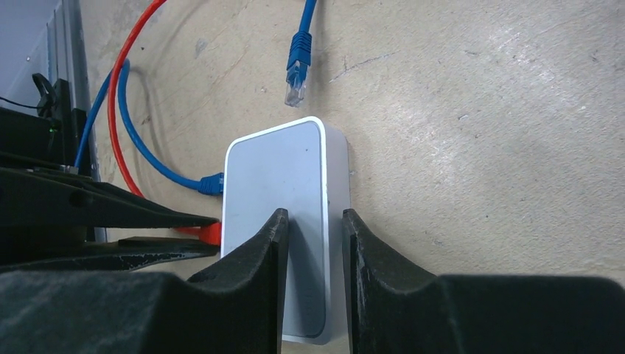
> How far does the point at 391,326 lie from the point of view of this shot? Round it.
Roughly 7 cm
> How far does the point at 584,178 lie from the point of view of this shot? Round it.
Roughly 11 cm
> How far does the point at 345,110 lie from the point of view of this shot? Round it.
Roughly 17 cm
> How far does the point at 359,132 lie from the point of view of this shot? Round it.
Roughly 17 cm
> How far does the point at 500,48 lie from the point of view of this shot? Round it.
Roughly 13 cm
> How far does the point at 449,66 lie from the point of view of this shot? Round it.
Roughly 15 cm
